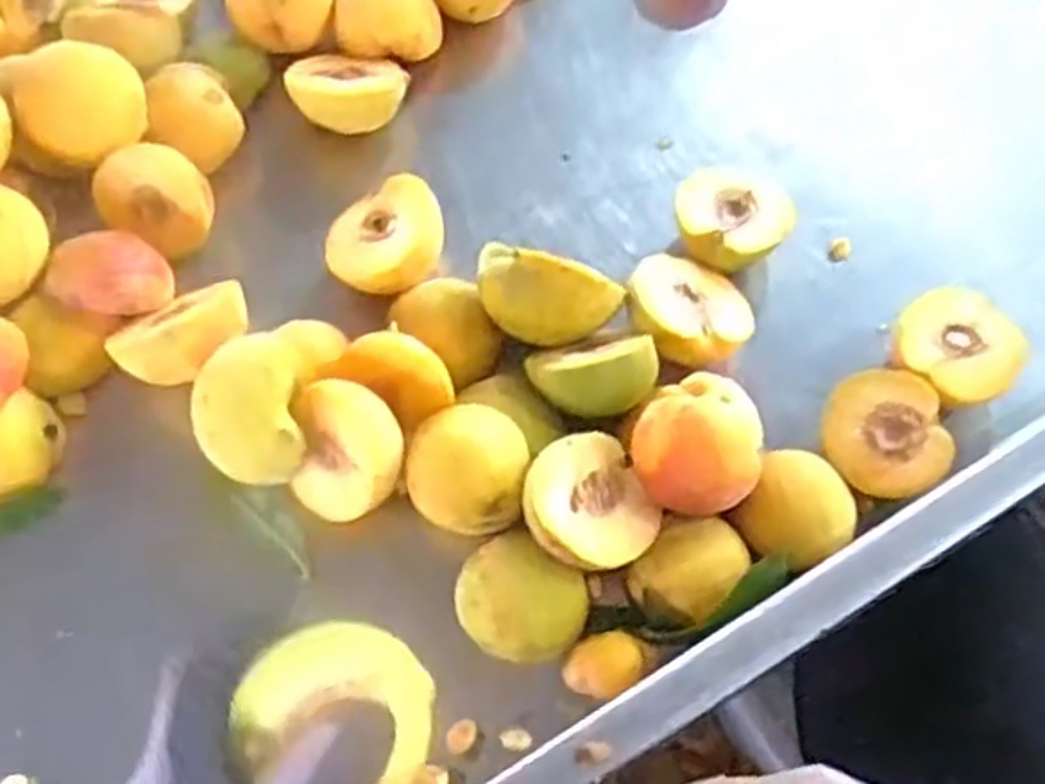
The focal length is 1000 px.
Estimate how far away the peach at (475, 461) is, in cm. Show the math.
Opposite edges: (470, 402), (470, 536)
Actual size ≈ 5.8 cm
Size in the image = 536 - 402 = 134 px
Depth = focal length · actual size / size in the image = 1000 · 5.8 / 134 = 43.3 cm
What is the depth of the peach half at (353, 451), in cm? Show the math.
Opposite edges: (346, 380), (346, 523)
Actual size ≈ 6.4 cm
Size in the image = 523 - 380 = 143 px
Depth = focal length · actual size / size in the image = 1000 · 6.4 / 143 = 44.8 cm
